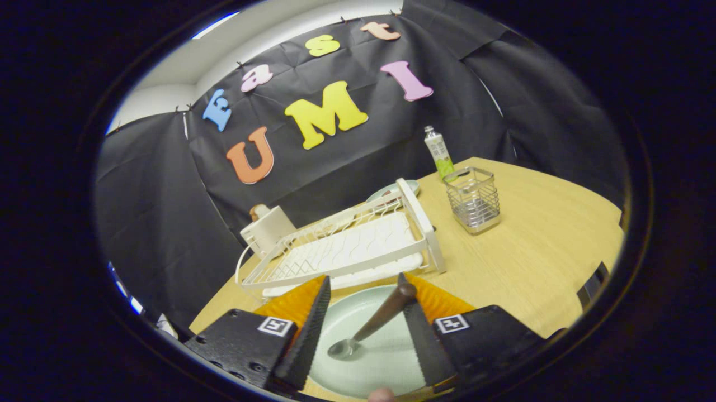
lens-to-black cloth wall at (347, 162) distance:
83.2 cm.
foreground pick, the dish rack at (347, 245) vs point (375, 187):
The dish rack at (347, 245).
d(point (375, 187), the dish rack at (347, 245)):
48.6 cm.
